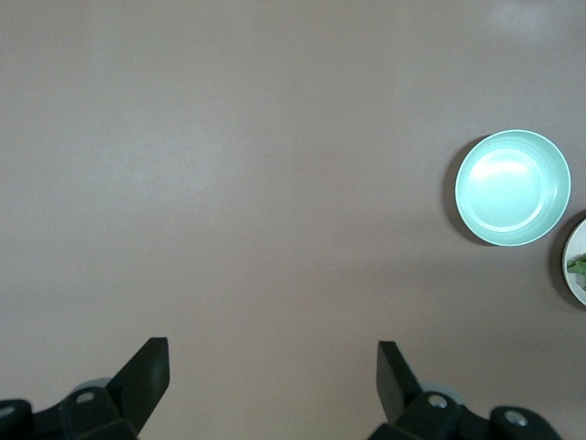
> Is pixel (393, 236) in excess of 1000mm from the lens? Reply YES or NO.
NO
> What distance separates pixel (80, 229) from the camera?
About 63.7cm
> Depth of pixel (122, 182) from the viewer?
About 62.8cm
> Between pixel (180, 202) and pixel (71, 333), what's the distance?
About 32.4cm
